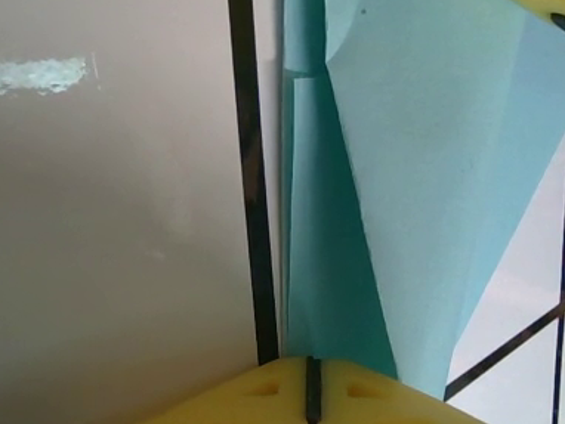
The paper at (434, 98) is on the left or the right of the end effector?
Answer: right
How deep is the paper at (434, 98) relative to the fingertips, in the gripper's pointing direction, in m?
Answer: 0.020 m
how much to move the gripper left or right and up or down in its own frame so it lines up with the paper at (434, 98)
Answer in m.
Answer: 0.019 m right and 0.042 m up
